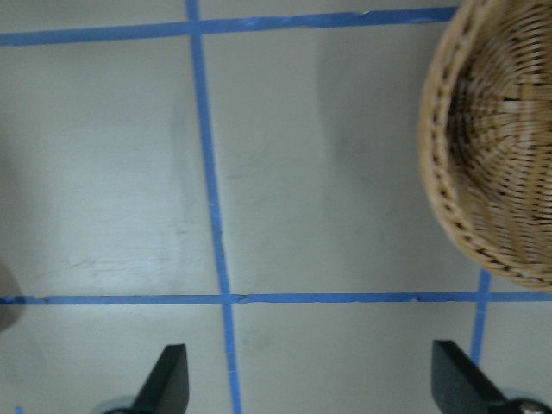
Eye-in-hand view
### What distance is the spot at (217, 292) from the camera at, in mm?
376 millimetres

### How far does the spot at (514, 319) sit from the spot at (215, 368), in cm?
29.1 centimetres

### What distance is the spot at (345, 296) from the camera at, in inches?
14.6 inches

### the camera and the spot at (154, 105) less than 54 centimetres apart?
Yep

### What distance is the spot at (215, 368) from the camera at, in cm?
40.5 centimetres

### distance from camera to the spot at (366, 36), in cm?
30.0 centimetres

